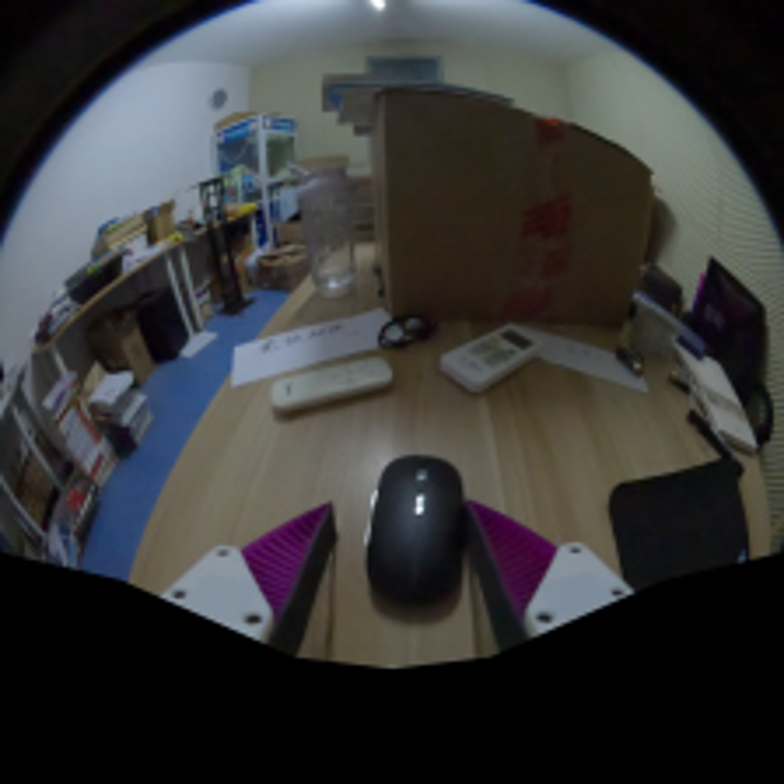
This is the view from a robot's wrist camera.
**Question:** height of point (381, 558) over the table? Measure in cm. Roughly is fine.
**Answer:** It's 3 centimetres up.

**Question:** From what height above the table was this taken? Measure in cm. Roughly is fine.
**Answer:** The camera is at 19 centimetres.

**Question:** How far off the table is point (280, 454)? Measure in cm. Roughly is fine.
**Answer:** Its height is 0 centimetres.

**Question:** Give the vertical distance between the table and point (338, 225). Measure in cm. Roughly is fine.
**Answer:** It's 12 centimetres up.

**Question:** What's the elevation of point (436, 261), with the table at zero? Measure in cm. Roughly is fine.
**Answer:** It's 9 centimetres up.

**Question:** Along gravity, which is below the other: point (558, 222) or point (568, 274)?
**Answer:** Point (568, 274) is lower.

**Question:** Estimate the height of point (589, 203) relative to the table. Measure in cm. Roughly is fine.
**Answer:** Its height is 19 centimetres.

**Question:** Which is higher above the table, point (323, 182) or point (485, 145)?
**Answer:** It's point (485, 145).

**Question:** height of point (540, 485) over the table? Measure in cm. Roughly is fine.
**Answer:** It's 0 centimetres up.

